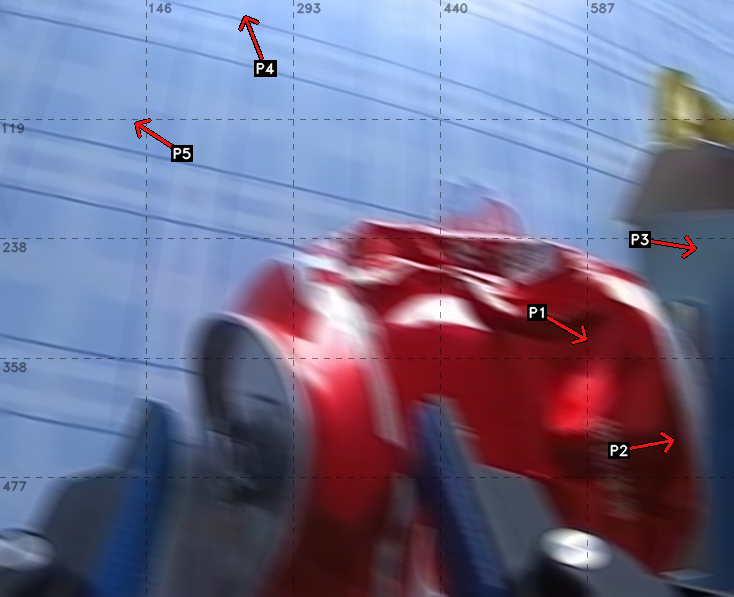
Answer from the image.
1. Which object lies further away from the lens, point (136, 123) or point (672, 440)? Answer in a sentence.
Point (136, 123) is farther.
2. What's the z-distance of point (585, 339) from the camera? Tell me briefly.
Close to 12.3cm.
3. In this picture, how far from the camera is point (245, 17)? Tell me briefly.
18.0cm, roughly.
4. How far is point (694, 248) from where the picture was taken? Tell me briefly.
15.5cm from the camera.
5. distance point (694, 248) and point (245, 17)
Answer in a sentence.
I'd say 13.4cm.
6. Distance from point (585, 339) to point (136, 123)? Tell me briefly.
Looks like 11.2cm.
